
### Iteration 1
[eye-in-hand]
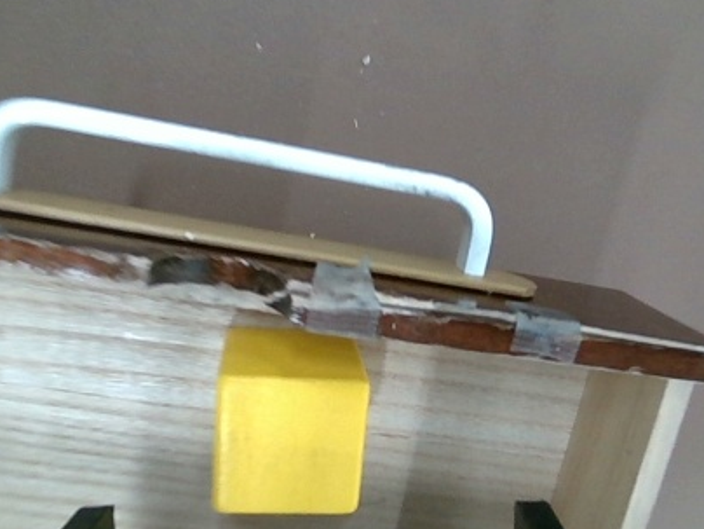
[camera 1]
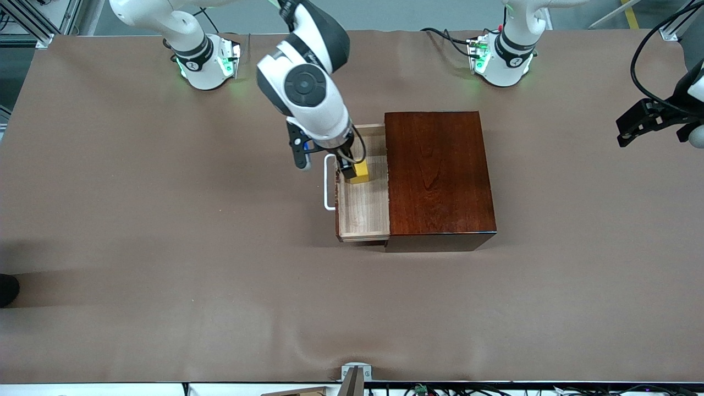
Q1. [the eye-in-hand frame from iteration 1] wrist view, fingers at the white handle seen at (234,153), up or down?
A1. up


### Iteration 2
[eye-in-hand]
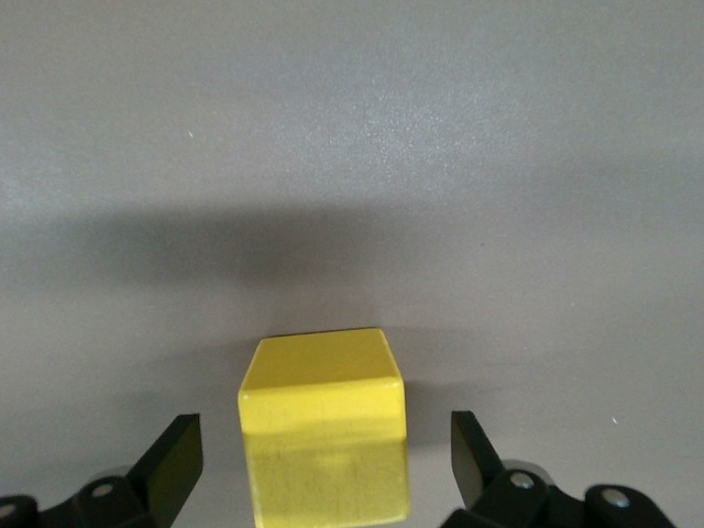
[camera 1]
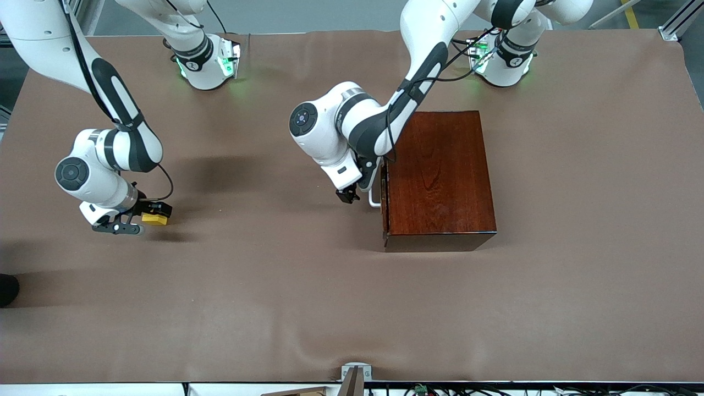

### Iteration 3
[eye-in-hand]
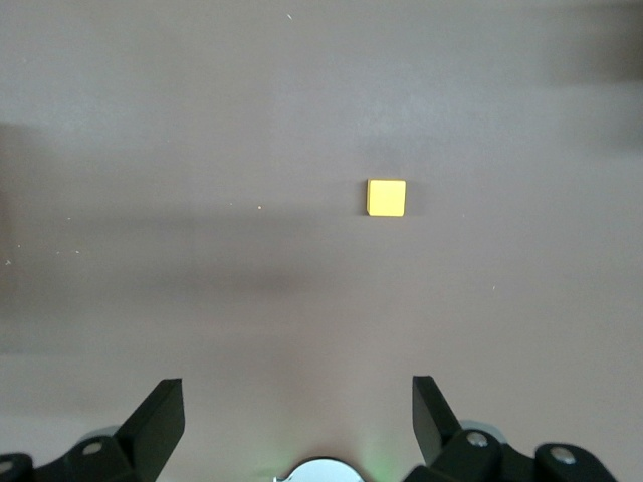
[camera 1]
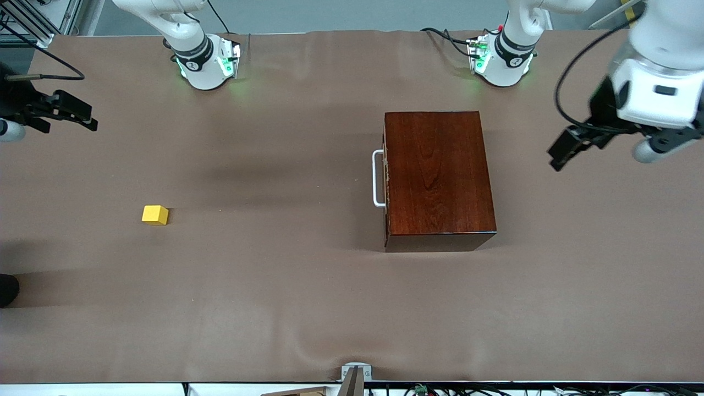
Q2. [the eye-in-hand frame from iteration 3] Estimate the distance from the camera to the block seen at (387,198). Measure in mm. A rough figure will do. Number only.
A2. 548

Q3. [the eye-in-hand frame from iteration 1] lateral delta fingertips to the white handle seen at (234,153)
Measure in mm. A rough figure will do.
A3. left 28

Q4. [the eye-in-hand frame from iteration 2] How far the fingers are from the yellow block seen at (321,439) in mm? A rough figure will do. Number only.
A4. 40

